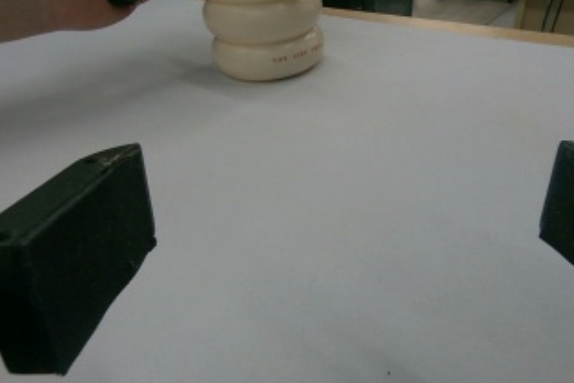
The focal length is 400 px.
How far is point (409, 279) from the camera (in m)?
0.166
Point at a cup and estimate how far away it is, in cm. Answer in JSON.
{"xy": [266, 22], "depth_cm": 31.1}
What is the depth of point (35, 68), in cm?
41.9
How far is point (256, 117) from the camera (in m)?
0.294
